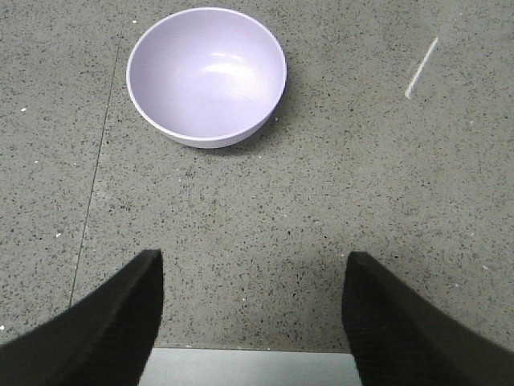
**Question:** What translation, sideways and vertical only, points the jaws at the bowl seen at (206, 70)? No need to be exact.
**Answer:** Left: 4 cm, then up: 3 cm

